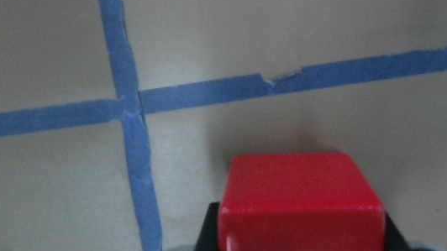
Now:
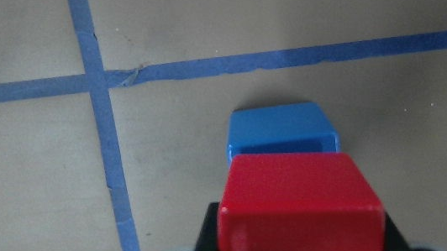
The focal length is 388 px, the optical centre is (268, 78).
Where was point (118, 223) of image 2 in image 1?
out of view
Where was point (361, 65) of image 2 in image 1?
out of view
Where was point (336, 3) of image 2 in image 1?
out of view
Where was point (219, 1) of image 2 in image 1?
out of view
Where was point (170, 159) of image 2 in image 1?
out of view
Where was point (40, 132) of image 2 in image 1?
out of view
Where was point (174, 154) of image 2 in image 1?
out of view
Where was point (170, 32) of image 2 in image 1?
out of view
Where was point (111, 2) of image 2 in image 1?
out of view
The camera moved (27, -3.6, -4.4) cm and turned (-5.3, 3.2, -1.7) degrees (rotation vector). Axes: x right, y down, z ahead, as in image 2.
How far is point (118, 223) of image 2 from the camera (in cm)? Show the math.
In image 1: out of view, so can't triangulate
Depth by eye ≈ 22.6 cm
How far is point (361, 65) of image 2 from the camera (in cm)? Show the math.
In image 1: out of view, so can't triangulate
Depth by eye ≈ 21.3 cm
